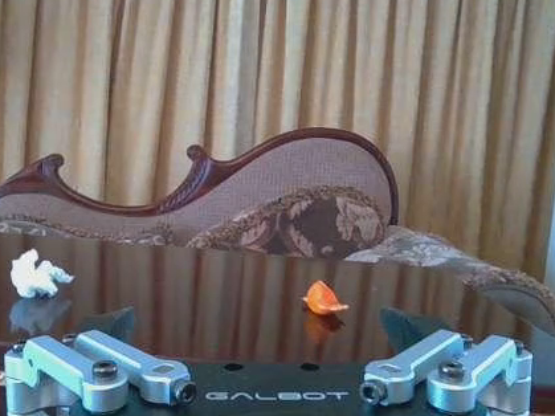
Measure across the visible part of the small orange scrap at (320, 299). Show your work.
Real size ≈ 3.8 cm
Endpoints: (309, 288), (333, 312)
Apparent size = √((333 − 309)² + (312 − 288)²) = 34 px
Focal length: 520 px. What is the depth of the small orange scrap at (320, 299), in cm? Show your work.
Depth = focal length × real size / apparent size = 520 × 3.8 / 34 = 58.1 cm
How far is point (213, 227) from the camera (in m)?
1.864
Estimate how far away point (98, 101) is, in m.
2.525
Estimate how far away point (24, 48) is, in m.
2.533
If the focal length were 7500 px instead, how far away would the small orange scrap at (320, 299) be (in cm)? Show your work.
Depth = focal length × real size / apparent size = 7500 × 3.8 / 34 = 838.2 cm
